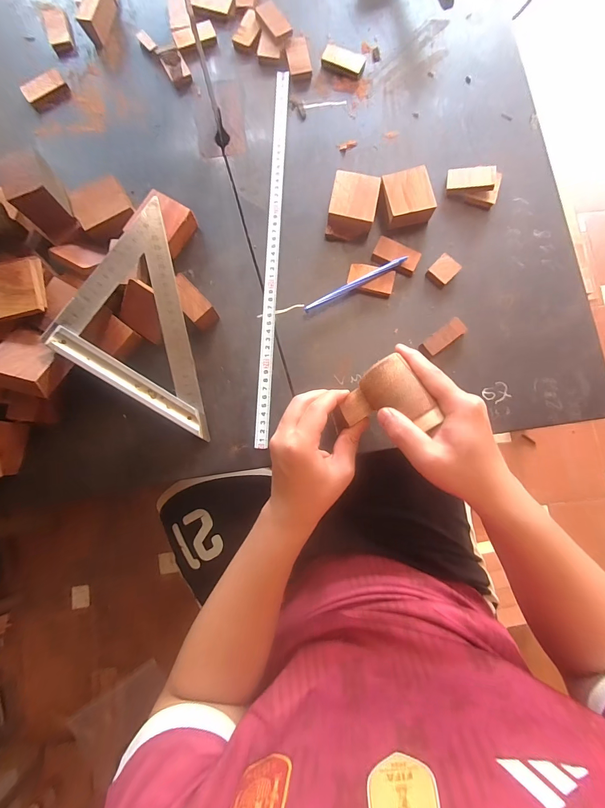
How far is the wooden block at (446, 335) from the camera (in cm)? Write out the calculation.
Edges: (423, 353), (463, 322)
Real size: about 6.0 cm
Apparent size = sqrt((463 - 423)^2 + (353 - 322)^2) = 51 px
Focal length: about 340 px
Distance = focal length * real size / apparent size = 340 * 6.0 / 51 = 40.0 cm
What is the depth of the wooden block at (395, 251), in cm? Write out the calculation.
Edges: (374, 247), (417, 266)
Real size: about 5.7 cm
Apparent size = sqrt((417 - 374)^2 + (266 - 247)^2) = 47 px
Distance = focal length * real size / apparent size = 340 * 5.7 / 47 = 41.2 cm
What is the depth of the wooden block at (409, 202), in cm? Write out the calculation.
Edges: (400, 171), (415, 227)
Real size: about 7.1 cm
Apparent size = sqrt((415 - 400)^2 + (227 - 171)^2) = 58 px
Distance = focal length * real size / apparent size = 340 * 7.1 / 58 = 41.6 cm
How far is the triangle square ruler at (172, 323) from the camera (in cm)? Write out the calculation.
Edges: (149, 193), (204, 440)
Real size: about 26.6 cm
Apparent size = sqrt((204 - 149)^2 + (440 - 193)^2) = 253 px
Distance = focal length * real size / apparent size = 340 * 26.6 / 253 = 35.7 cm
